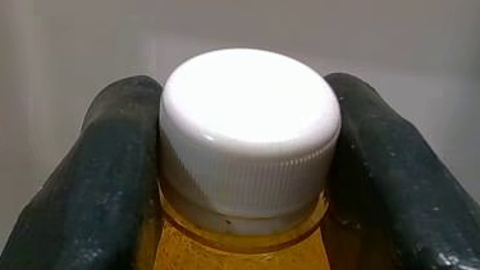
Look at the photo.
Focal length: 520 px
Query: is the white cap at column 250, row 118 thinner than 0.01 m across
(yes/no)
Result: No
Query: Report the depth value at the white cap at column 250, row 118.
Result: Its depth is about 7.3 cm.
